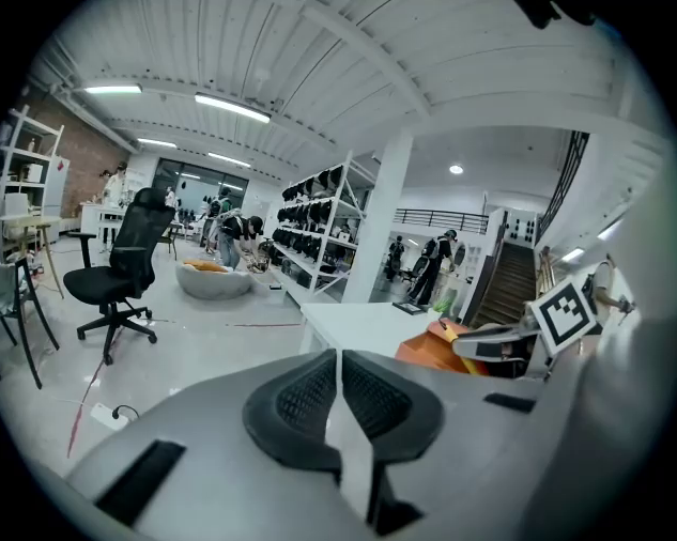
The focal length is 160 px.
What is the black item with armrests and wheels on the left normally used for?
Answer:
Sitting at a desk
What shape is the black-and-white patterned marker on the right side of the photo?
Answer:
The marker is square.
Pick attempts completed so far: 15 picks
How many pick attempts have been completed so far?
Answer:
So far, 15 picks have been completed.
what's the real distance the spot near x=425, y=346 to point x=266, y=245
Use cm. Answer in JSON.
Answer:
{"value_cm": 392}
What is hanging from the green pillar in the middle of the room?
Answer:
The pillar is white, not green.
